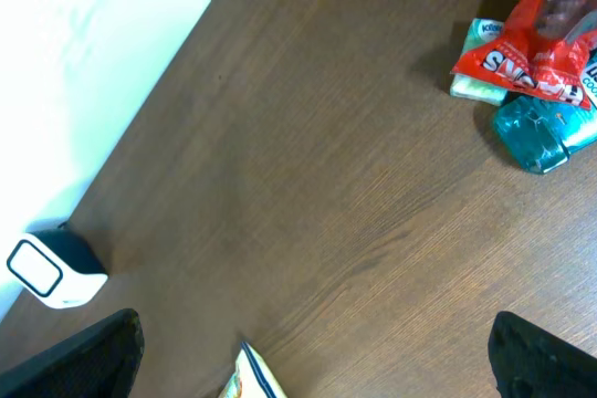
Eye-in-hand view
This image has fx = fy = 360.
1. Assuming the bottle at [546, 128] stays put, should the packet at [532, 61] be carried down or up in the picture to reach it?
down
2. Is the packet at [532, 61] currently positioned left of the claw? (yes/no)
no
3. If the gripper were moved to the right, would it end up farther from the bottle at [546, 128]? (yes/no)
no
